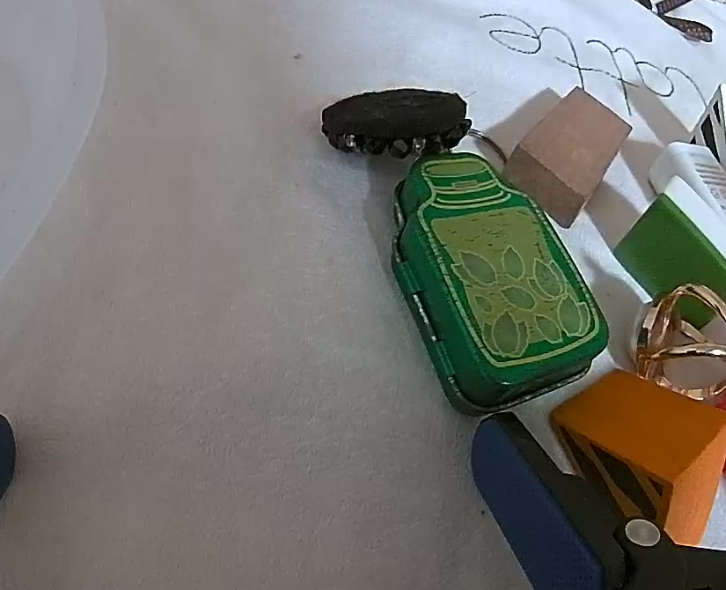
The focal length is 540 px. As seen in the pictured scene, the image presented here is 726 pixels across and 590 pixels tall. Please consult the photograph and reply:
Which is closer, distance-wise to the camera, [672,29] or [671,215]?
[671,215]

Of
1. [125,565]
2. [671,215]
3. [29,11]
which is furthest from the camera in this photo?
[29,11]

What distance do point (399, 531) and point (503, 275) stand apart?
60mm

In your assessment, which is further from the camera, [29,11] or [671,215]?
[29,11]

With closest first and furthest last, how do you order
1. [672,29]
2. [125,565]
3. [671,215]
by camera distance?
[125,565] → [671,215] → [672,29]

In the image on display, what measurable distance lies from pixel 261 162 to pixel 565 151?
0.307 ft

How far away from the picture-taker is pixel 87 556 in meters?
0.090

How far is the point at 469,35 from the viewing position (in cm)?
20.4

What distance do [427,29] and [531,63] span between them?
0.149 ft

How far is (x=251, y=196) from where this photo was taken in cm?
14.1

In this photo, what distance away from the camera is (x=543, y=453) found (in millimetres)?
98

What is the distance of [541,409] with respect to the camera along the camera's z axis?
127 mm

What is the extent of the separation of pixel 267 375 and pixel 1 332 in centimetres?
6.5

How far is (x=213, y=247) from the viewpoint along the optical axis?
13.1 cm

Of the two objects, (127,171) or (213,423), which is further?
(127,171)

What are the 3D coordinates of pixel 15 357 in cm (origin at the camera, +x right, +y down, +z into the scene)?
(-7.9, 1.6, 10.6)

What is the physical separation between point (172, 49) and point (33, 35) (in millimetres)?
59

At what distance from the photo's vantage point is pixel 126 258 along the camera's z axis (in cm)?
12.4

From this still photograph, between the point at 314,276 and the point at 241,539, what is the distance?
0.064m

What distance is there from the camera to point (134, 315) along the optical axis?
0.118 m

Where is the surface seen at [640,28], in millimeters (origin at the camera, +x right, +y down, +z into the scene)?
(163, -139, 248)

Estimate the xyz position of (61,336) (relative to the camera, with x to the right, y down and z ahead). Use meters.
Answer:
(-0.069, 0.011, 0.111)

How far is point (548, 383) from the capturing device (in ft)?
0.391
